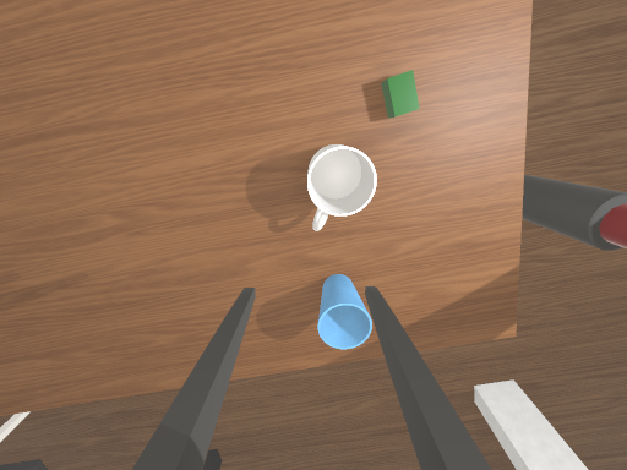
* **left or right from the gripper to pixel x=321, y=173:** Right.
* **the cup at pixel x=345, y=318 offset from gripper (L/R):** Right: 6 centimeters.
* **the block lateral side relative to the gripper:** Right.
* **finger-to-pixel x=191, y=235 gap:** 35 centimeters.
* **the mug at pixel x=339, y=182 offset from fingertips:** Right: 4 centimeters, then up: 2 centimeters, then forward: 29 centimeters.
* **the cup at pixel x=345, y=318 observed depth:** 45 centimeters.
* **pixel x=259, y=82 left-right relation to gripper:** Left.
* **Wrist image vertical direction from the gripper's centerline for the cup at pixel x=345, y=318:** Down.
